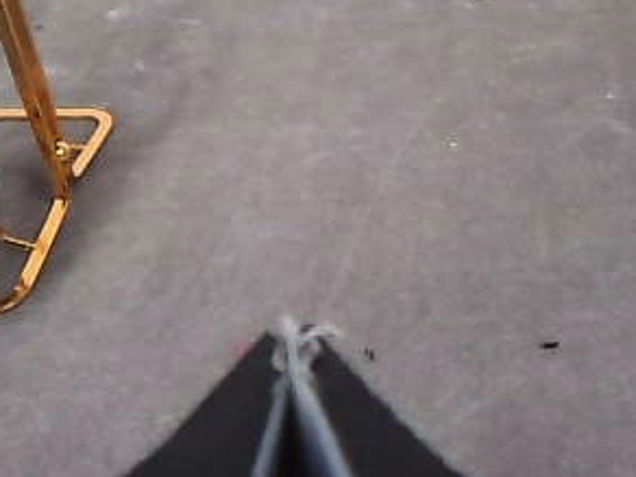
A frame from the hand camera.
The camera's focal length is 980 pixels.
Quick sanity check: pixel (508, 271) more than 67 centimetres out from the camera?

No

